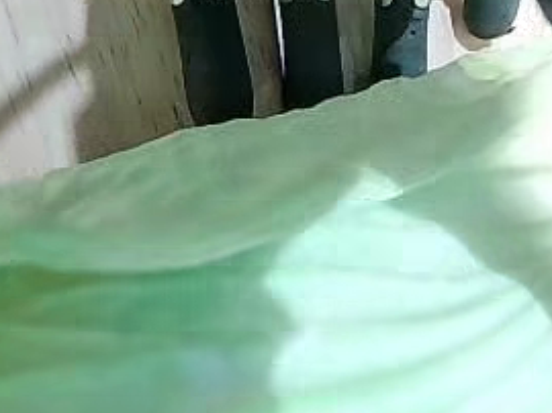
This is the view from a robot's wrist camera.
Can you tell how far the spot at [279, 317] is from the camera? I need it in millimetres.
105
How much distance separates the camera from the spot at [182, 144]? I need it in millimetres.
116
Kindly provide the distance between the spot at [530, 383] and the spot at [182, 144]. I need it in millimetres.
72
In three-dimensional space, how far apart are the spot at [70, 373] and the spot at [279, 317]? I need it in millimetres.
31
Measure the spot at [41, 144] to the spot at [64, 307], straight line. I need it in millimetres.
42
How far is the spot at [70, 373] from me, looking through this camera? I need it in millimetres.
102
please estimate depth for the spot at [107, 395]
I need it in millimetres.
101
Is the spot at [530, 383] farther from the camera than the spot at [41, 144], or is it the other way around?
spot at [41, 144]
